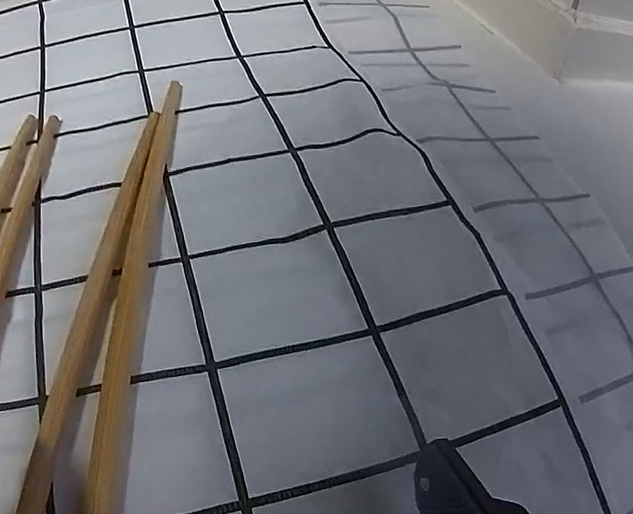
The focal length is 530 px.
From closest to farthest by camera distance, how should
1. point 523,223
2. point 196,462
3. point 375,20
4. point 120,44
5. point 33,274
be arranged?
point 196,462, point 33,274, point 523,223, point 120,44, point 375,20

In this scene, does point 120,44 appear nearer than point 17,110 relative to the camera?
No

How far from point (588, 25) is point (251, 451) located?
0.29m

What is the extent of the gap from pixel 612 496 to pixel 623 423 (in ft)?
0.08

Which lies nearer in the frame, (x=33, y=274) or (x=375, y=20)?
(x=33, y=274)

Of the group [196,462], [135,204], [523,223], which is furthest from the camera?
[523,223]

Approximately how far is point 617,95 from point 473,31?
0.329ft

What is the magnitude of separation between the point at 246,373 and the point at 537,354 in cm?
8.8

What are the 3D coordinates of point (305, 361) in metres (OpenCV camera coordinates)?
(-0.003, 0.028, 0.140)

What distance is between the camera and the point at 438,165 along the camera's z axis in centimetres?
19.7

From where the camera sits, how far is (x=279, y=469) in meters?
0.12

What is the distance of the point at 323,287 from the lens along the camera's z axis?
15.7 centimetres

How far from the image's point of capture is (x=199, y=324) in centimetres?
14.4

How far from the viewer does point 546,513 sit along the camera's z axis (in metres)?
0.12

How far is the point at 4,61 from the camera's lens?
22.2cm

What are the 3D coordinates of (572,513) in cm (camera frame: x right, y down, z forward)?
(7.4, 6.5, 11.9)

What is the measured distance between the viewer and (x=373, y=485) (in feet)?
0.40

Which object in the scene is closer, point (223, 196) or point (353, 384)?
point (353, 384)

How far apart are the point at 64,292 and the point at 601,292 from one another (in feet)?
0.60

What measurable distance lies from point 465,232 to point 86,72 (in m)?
0.18

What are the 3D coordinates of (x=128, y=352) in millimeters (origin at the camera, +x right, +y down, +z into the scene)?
(-50, 25, 132)

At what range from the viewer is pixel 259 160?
0.618 ft

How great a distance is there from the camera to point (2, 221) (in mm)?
159
